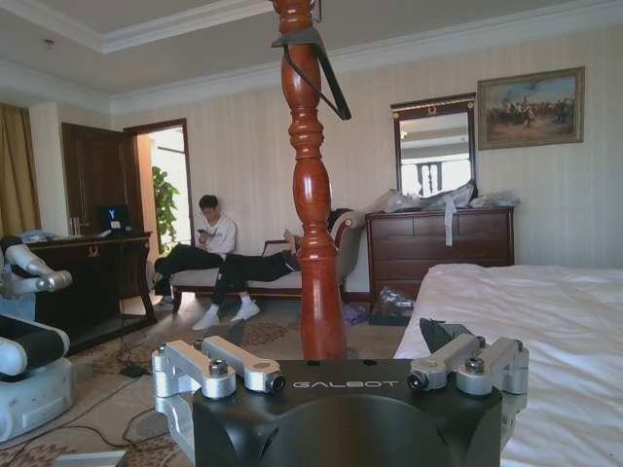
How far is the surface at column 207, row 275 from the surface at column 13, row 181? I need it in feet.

8.0

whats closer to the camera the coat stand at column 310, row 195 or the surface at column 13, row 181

coat stand at column 310, row 195

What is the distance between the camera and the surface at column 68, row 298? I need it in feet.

8.9

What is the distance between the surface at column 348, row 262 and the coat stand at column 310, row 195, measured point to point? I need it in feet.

9.0

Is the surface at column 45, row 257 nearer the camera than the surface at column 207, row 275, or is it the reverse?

surface at column 45, row 257

